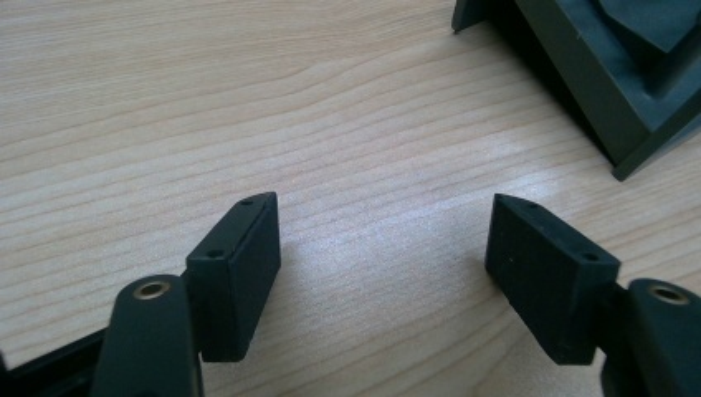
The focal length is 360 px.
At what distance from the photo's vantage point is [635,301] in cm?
5.7

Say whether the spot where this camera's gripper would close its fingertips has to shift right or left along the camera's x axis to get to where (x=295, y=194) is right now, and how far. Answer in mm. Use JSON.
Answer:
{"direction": "left", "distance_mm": 28}

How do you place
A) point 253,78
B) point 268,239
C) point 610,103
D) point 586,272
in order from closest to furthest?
point 586,272 → point 268,239 → point 610,103 → point 253,78

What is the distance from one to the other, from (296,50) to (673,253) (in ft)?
0.504

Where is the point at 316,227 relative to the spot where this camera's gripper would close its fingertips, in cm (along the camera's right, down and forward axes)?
(-2.0, 0.2, 0.0)

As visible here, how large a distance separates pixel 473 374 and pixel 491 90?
0.105 meters

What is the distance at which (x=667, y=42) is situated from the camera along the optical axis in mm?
111

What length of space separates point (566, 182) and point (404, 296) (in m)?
0.070

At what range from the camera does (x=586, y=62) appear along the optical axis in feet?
0.384

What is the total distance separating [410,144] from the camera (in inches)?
5.10

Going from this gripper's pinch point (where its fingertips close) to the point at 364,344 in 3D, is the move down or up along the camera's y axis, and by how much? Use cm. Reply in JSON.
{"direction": "down", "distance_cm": 3.2}

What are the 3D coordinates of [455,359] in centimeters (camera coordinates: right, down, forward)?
(2.8, 4.3, 9.6)

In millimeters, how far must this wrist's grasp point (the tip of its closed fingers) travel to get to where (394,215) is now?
5

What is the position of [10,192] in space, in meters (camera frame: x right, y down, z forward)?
(-0.113, -0.002, 0.118)

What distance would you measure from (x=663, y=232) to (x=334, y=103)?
119mm

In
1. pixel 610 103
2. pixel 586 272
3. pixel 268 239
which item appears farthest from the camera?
pixel 610 103

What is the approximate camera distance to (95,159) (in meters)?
0.125

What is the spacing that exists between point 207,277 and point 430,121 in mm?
100

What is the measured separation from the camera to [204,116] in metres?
0.135

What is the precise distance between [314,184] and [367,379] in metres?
0.061

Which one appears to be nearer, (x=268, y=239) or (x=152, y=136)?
(x=268, y=239)

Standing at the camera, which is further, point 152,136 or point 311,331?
point 152,136

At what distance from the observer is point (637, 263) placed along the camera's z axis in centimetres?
10.9

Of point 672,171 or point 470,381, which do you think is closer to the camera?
point 470,381

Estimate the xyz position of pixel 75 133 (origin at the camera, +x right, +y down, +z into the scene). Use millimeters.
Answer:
(-101, -24, 131)

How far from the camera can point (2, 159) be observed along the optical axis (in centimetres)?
12.5

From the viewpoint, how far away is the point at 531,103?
0.140 m
